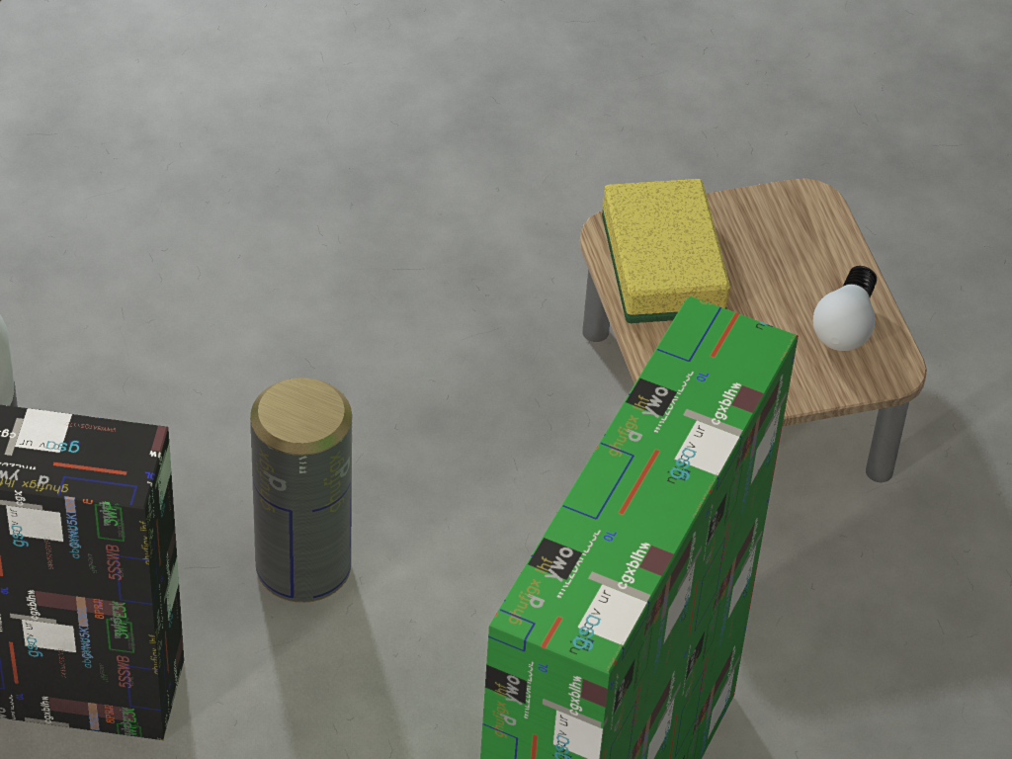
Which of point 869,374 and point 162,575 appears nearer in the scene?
point 162,575

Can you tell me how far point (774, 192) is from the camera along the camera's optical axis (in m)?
1.67

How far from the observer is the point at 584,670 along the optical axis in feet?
3.90

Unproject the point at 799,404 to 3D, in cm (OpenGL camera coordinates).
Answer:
(16.1, -1.4, -155.8)

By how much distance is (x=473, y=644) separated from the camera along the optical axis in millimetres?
1547

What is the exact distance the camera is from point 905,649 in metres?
1.56

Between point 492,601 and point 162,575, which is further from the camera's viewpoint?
point 492,601

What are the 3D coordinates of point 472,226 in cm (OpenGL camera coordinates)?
(-2.1, 9.5, -176.2)

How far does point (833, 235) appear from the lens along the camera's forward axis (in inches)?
64.86

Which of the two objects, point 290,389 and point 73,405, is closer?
point 290,389

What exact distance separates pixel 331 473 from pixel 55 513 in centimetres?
17.4

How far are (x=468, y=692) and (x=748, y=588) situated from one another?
0.18m

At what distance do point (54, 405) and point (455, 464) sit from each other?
236mm

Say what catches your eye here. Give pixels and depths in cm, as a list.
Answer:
- can [301,488]: 148.3 cm
- box [648,559]: 122.4 cm

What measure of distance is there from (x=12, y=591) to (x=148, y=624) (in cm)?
7.0

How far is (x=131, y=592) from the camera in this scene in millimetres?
1402

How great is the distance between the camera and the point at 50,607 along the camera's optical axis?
4.660 ft

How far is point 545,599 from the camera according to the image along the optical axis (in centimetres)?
120.7
